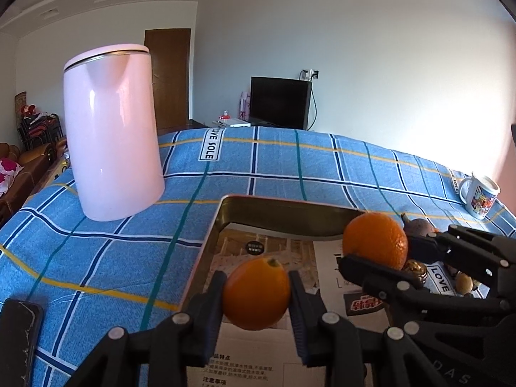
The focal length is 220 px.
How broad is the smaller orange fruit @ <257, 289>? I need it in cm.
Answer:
Approximately 3 cm
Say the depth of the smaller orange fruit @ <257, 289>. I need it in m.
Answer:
Approximately 0.09 m
